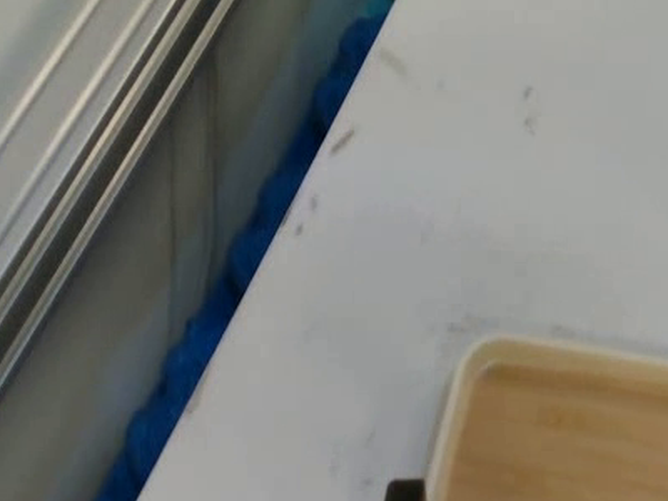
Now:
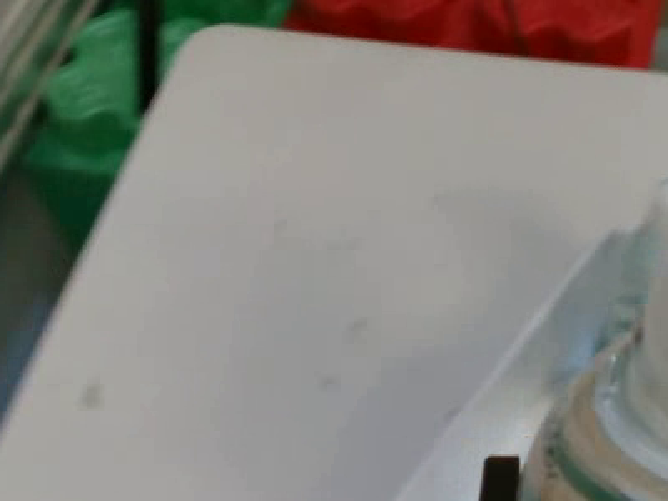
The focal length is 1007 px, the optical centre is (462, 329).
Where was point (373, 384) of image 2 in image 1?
out of view
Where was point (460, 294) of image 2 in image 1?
out of view
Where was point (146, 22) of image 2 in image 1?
out of view
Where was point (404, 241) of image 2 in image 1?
out of view
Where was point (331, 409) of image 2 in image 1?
out of view
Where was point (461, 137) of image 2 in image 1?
out of view
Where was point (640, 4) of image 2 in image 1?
out of view
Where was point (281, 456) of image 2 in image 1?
out of view
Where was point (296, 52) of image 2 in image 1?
out of view
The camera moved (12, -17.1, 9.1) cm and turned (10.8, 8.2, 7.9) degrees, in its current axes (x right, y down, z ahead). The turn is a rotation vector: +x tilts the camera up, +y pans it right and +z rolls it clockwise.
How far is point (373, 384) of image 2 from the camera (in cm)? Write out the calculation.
Match in image 1: out of view, so can't triangulate
Depth by eye ≈ 54.3 cm
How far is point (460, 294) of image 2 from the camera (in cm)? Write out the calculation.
Match in image 1: out of view, so can't triangulate
Depth by eye ≈ 57.6 cm
